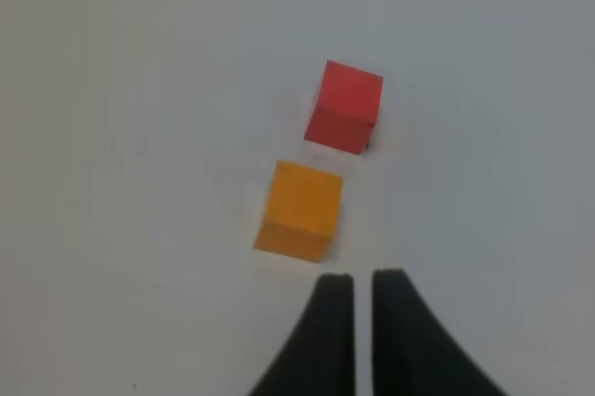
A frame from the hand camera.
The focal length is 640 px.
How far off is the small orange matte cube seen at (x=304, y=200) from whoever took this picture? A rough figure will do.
Approximately 356 mm.
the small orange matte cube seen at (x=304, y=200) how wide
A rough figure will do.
Approximately 39 mm.
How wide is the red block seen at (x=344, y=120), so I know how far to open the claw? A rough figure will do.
Approximately 40 mm.
